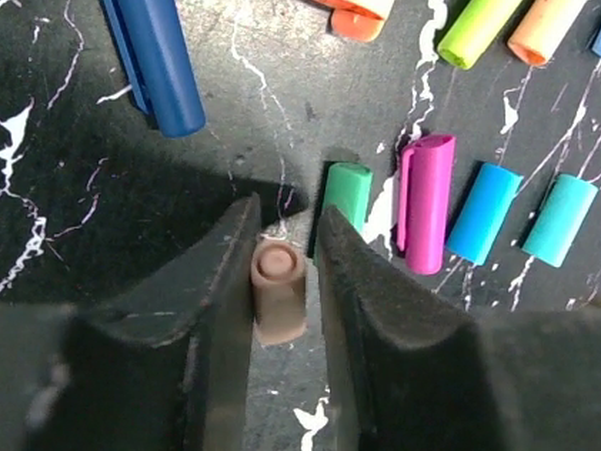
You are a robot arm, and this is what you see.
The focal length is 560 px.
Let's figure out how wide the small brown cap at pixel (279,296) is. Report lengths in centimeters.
Around 1.3 cm across.
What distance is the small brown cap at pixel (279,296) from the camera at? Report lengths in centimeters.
I'd say 13.4 cm.
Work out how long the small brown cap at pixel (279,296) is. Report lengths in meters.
It's 0.025 m long.
